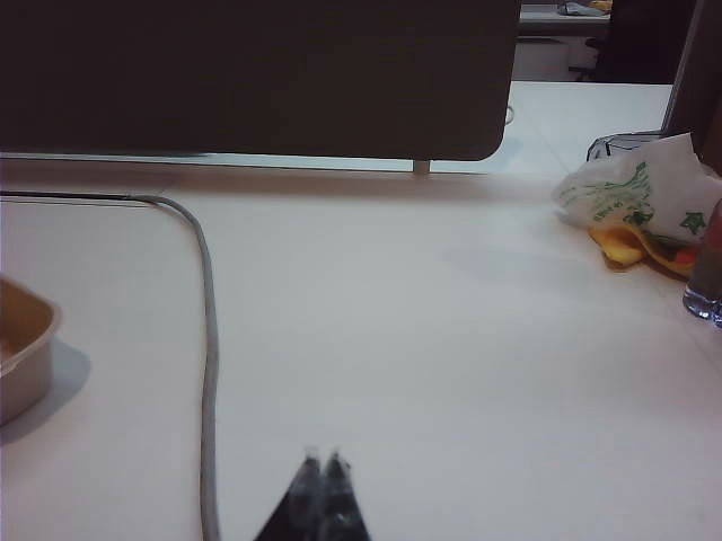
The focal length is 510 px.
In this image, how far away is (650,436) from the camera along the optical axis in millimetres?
296

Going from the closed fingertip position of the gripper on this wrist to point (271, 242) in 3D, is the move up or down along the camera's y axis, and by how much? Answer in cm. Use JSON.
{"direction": "up", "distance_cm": 6.3}

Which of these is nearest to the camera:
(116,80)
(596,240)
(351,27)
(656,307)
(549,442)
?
(549,442)

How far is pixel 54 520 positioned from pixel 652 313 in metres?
0.415

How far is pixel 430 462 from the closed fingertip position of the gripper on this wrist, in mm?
202

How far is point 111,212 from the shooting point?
0.587 m

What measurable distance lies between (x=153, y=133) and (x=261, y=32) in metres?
0.206

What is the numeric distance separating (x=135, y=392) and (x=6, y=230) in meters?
0.343

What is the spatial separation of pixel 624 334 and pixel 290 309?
25.4 centimetres

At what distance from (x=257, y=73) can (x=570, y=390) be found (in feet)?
1.611

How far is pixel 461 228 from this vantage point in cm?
54.2

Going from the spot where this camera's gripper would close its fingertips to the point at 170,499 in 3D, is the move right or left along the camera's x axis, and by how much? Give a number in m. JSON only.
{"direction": "left", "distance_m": 0.091}

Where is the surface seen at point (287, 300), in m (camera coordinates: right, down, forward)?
(-0.066, 0.026, 0.422)

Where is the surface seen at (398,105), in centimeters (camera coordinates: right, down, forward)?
(3.7, -19.6, 61.4)

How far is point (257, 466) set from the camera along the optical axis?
27.9cm

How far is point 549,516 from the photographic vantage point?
0.253 metres

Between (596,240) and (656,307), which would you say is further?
(596,240)

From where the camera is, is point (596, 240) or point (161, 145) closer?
point (596, 240)

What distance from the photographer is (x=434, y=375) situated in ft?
1.122

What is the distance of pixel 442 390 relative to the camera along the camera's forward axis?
0.329m

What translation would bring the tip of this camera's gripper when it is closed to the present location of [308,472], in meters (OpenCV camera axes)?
(-0.023, 0.072, 0.180)

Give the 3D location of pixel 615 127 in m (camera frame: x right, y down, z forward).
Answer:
(0.427, -0.243, 0.888)

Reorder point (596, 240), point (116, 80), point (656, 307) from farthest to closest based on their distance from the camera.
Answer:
point (116, 80), point (596, 240), point (656, 307)

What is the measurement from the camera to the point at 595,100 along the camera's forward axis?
1080 mm

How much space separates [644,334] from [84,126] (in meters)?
0.692

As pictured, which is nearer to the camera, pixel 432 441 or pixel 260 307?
pixel 432 441

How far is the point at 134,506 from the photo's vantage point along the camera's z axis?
0.847 feet
